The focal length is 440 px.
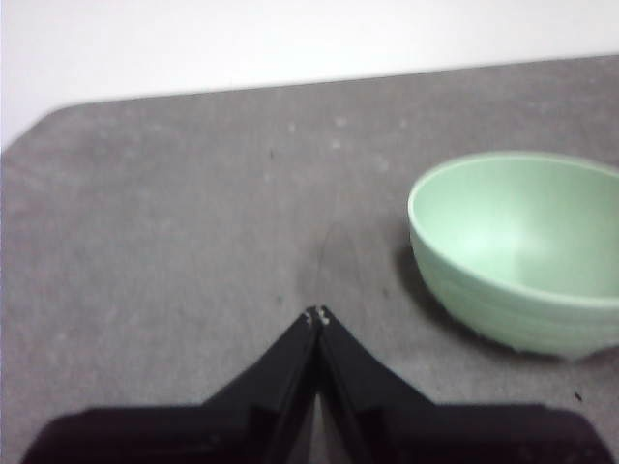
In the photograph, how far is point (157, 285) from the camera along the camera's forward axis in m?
0.33

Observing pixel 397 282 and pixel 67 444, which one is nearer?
pixel 67 444

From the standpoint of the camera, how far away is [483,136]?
518 mm

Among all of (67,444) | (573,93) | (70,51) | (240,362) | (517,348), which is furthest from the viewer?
(70,51)

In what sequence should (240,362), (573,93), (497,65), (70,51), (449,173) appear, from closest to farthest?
(240,362) → (449,173) → (573,93) → (70,51) → (497,65)

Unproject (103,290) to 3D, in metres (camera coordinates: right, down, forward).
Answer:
(-0.157, 0.043, 0.325)

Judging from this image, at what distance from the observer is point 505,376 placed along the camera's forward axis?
0.25 m

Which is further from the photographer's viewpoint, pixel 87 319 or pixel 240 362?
pixel 87 319

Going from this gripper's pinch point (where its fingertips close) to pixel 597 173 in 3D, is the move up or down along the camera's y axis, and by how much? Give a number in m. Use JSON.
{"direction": "up", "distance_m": 0.065}

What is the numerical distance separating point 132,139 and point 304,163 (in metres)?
0.24

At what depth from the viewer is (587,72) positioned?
703 millimetres

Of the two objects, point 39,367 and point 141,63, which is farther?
point 141,63

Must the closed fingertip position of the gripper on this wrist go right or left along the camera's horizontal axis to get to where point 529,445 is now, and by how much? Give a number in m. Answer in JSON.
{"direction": "right", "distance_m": 0.025}

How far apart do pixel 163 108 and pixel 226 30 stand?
16.2 centimetres

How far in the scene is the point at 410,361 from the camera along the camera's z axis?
25.8cm

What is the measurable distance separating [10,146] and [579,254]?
2.151ft

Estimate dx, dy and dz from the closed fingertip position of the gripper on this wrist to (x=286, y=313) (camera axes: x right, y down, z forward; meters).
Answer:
(-0.020, 0.028, 0.162)

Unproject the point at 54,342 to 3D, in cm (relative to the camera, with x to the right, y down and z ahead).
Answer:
(-16.9, 7.1, 28.5)

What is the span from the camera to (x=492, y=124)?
548 millimetres

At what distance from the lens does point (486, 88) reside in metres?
0.66

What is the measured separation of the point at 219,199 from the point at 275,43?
401mm

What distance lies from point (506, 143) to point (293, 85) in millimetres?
378

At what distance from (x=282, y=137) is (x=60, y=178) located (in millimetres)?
256

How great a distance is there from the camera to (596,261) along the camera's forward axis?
28.1cm

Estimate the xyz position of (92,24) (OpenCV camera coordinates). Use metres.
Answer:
(-0.341, -0.317, 0.671)

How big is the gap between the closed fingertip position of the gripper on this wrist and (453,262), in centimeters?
11.0

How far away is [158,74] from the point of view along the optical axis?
72.2 cm
